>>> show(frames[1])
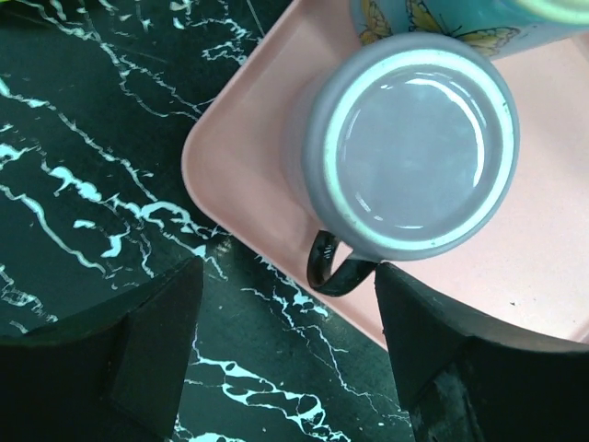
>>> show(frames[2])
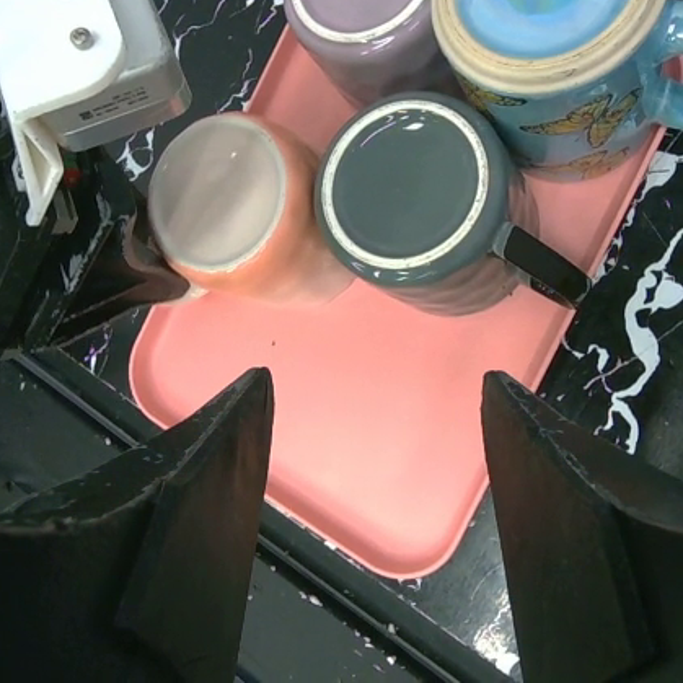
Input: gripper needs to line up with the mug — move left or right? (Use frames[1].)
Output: right
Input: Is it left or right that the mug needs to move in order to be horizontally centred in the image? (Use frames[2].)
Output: left
